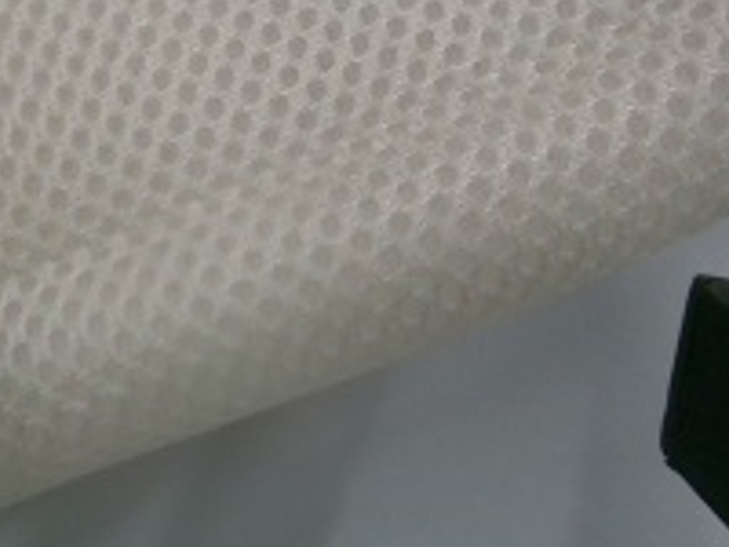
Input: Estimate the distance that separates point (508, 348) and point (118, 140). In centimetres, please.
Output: 10.7 centimeters
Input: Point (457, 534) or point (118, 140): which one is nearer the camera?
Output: Point (118, 140)
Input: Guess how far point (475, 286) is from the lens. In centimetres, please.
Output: 9.6 centimeters
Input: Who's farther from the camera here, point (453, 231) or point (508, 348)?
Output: Point (508, 348)
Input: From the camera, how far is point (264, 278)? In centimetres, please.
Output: 9.1 centimeters
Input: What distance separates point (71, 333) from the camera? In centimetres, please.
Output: 9.1 centimeters
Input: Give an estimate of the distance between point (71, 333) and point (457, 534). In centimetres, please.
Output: 9.3 centimeters
